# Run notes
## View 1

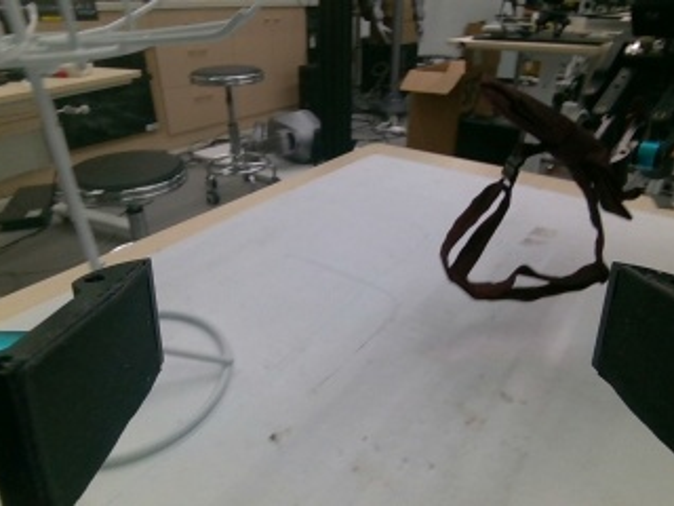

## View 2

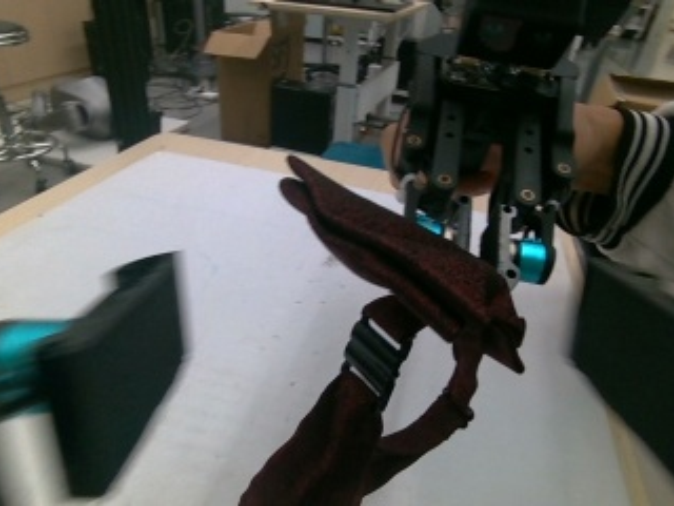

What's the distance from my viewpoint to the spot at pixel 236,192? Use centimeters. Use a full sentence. The spot at pixel 236,192 is at a depth of 51 cm.
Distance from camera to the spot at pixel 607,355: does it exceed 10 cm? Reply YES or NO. NO
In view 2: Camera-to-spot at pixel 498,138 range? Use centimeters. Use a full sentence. From the lens, the spot at pixel 498,138 is about 21 cm away.
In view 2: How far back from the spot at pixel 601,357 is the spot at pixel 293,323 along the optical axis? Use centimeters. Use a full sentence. The spot at pixel 293,323 sits deeper in the scene than the spot at pixel 601,357, by 26 cm.
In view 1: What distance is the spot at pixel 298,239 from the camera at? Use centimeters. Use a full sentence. In camera coordinates, the spot at pixel 298,239 has a depth of 47 cm.
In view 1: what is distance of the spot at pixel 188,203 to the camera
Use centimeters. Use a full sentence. Looking through the camera, the spot at pixel 188,203 is about 213 cm away.
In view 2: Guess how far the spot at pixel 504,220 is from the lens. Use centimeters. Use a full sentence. In camera coordinates, the spot at pixel 504,220 has a depth of 17 cm.
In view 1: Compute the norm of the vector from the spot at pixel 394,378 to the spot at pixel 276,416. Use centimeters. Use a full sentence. The segment joining the spot at pixel 394,378 and the spot at pixel 276,416 has a length of 8 cm.
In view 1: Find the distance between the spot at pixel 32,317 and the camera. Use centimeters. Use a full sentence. In camera coordinates, the spot at pixel 32,317 has a depth of 35 cm.
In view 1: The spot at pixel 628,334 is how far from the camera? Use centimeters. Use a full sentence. The camera's distance to the spot at pixel 628,334 comes out to 9 cm.
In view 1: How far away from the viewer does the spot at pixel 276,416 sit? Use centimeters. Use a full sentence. Looking through the camera, the spot at pixel 276,416 is about 28 cm away.
